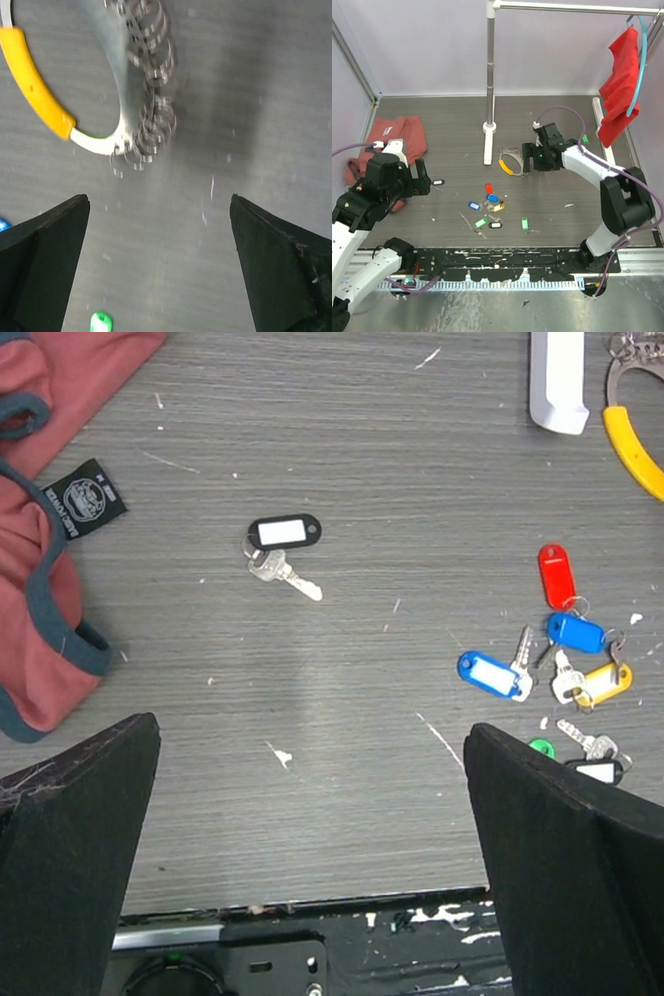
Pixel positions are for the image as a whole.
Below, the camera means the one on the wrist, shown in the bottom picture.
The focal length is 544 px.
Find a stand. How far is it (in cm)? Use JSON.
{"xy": [558, 380], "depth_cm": 36.2}
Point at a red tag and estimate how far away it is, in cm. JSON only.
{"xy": [553, 573], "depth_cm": 38.5}
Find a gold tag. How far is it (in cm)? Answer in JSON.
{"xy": [603, 685], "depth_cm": 39.0}
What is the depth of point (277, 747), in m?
0.360
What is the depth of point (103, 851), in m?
0.112
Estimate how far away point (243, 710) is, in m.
0.356
